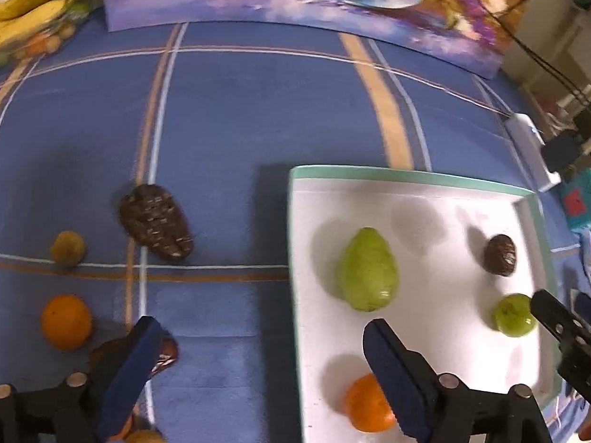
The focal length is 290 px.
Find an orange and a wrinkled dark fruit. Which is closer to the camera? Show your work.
Orange: pixel (367, 407), depth ≈ 14.0 cm
Wrinkled dark fruit: pixel (150, 216), depth ≈ 16.7 cm
Comparison: 14.0 < 16.7
Answer: orange
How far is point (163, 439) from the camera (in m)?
0.141
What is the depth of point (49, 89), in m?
0.224
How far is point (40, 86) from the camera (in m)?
0.226
